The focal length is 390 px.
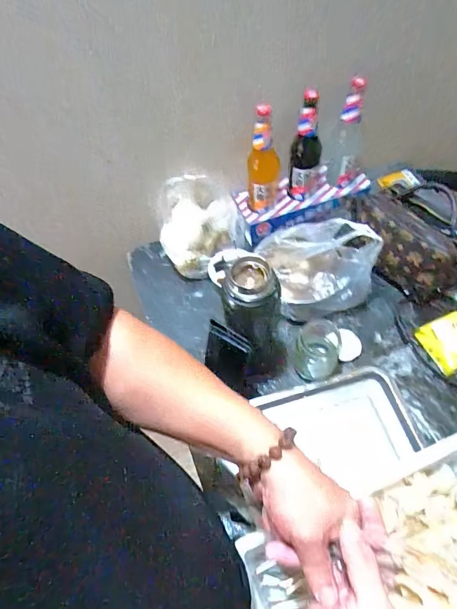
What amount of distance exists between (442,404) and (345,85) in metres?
0.580

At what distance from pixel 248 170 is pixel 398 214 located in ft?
1.079

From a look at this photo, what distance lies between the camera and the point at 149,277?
36.43 inches

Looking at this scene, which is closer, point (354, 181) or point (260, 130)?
point (260, 130)

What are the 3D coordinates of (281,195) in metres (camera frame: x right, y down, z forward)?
(0.118, -0.237, 0.888)

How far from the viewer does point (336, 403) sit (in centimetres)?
67.5

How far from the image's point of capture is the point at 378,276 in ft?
2.543

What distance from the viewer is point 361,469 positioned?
57.9cm

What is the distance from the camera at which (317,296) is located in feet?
2.414

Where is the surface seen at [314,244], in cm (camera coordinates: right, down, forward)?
(15.1, -10.3, 69.7)

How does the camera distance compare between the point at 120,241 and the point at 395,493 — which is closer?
the point at 395,493

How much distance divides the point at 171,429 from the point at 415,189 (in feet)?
2.122

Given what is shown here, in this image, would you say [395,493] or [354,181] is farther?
[354,181]

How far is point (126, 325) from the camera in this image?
1.241ft

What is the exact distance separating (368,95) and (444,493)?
2.197 ft

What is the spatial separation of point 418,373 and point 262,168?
52.1cm

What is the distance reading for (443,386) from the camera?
0.687 metres

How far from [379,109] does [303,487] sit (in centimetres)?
70.5

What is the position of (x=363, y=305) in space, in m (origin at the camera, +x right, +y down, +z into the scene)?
(0.271, 0.004, 0.786)

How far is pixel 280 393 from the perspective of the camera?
2.325ft

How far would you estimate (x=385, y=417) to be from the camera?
62.9cm

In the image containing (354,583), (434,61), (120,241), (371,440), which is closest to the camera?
(354,583)

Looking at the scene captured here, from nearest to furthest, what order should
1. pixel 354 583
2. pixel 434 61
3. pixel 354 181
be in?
pixel 354 583 < pixel 434 61 < pixel 354 181
